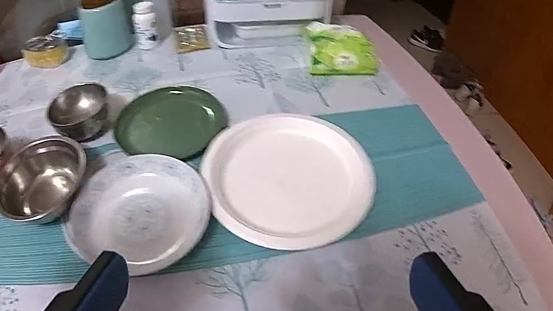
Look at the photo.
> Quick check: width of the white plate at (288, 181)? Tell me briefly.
The white plate at (288, 181): about 8.7 in.
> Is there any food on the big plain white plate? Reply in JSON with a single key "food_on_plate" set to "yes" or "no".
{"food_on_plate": "no"}
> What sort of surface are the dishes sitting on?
a table with a tree-print cloth
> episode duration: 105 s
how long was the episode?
105 s
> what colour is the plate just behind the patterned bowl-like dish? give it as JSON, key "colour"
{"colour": "green"}
